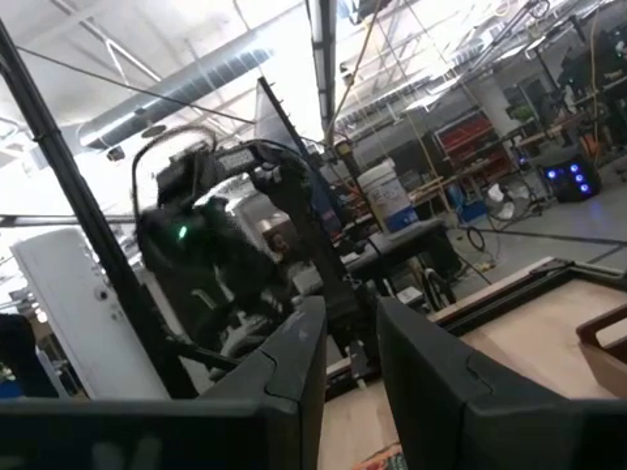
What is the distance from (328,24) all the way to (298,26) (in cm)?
70.8

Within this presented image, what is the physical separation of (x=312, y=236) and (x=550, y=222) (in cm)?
434.6

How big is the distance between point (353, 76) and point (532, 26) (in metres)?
1.942

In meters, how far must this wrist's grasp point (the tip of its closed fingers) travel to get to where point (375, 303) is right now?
0.658

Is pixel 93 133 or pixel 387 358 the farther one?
pixel 93 133

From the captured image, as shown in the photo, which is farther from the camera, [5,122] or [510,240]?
[510,240]

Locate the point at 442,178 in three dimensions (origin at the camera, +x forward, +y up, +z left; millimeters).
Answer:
(4789, 641, -1450)

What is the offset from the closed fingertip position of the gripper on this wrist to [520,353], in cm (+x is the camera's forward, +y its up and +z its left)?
(48.1, -14.6, -27.9)

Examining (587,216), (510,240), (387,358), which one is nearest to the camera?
(387,358)

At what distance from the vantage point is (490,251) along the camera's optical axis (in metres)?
4.437

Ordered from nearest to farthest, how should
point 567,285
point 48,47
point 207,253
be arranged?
1. point 207,253
2. point 567,285
3. point 48,47

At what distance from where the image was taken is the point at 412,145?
15.766 feet

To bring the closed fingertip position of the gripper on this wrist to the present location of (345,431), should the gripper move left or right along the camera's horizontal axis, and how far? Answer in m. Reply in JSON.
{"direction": "right", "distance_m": 0.037}

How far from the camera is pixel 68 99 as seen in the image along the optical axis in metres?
3.467

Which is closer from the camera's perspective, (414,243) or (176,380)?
(176,380)

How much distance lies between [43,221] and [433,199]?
4019 mm

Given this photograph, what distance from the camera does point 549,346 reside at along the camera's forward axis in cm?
56.9

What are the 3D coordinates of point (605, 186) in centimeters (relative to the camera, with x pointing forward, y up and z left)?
(449.9, 52.2, -311.1)

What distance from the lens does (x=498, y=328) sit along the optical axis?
698 mm

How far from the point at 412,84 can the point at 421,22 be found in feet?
2.143

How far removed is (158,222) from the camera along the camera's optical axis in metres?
0.472

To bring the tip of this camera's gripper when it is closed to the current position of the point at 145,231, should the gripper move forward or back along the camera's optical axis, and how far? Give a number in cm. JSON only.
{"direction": "forward", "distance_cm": 36.4}

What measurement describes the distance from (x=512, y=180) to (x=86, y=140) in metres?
4.330

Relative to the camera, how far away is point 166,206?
50.1 centimetres

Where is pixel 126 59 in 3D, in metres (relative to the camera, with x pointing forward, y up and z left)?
(3.449, 1.440, 1.537)

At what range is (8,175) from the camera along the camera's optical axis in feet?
12.676

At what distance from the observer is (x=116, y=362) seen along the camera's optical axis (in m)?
3.947
